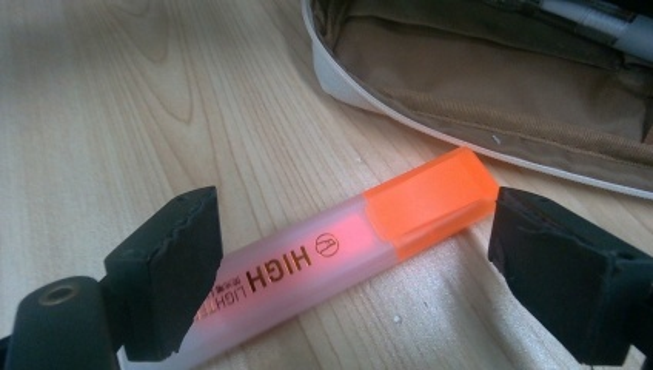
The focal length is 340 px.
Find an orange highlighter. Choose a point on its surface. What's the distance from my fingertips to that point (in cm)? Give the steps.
Where the fingertips would meet: pixel (352, 204), depth ≈ 11.2 cm
Orange highlighter: pixel (293, 269), depth ≈ 9.5 cm
Ahead = object depth - fingertip depth = 9.5 - 11.2 = -1.7 cm
Right of the fingertips ≈ -1.8 cm
Down from the fingertips ≈ 1.7 cm
Total distance = √(ahead² + right² + down²) = √((-1.7)² + (-1.8)² + 1.7²) = 3.0 cm
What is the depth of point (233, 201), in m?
0.120
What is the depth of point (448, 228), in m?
0.102
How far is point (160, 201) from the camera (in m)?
0.122
